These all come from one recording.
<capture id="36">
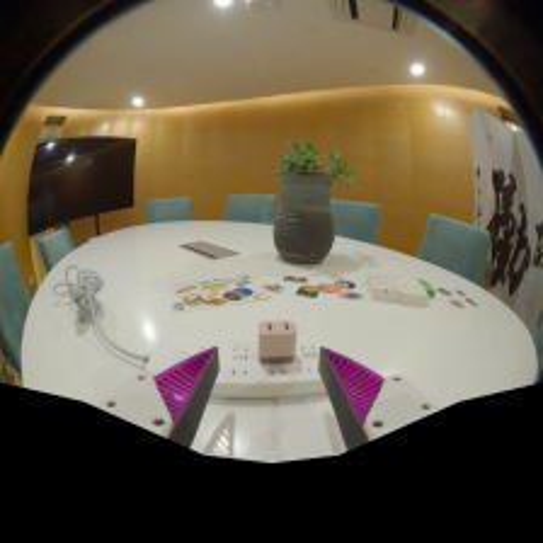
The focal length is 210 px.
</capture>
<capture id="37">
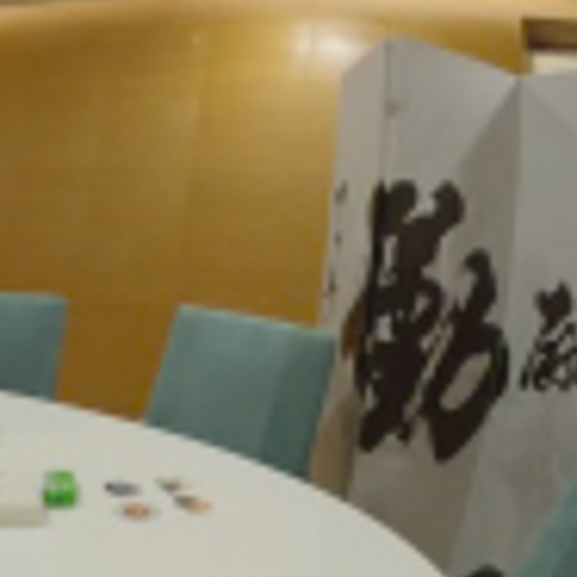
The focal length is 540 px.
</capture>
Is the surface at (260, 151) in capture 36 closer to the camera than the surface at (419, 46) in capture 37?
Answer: No
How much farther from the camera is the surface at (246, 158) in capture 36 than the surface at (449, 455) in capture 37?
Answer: 141.2 cm
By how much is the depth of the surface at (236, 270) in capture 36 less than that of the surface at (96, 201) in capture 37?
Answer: 214.5 cm
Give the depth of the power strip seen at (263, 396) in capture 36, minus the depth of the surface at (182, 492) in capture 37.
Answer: -53.8 cm
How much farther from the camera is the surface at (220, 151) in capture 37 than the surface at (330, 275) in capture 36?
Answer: 216.1 cm
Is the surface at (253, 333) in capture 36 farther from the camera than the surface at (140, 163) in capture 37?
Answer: No
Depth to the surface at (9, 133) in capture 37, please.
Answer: 269.9 cm
